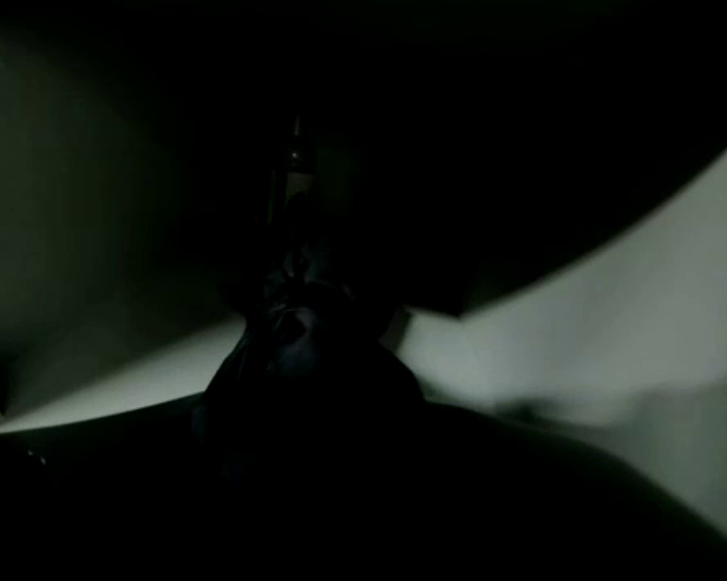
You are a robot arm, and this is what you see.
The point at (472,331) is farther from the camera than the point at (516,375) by 6.8 cm.
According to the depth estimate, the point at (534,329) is 13.9 cm from the camera.
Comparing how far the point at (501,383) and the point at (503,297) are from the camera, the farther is the point at (503,297).
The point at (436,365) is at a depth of 18.2 cm.
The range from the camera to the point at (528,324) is 14.6 cm.
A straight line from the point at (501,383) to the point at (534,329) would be 4.1 cm long.
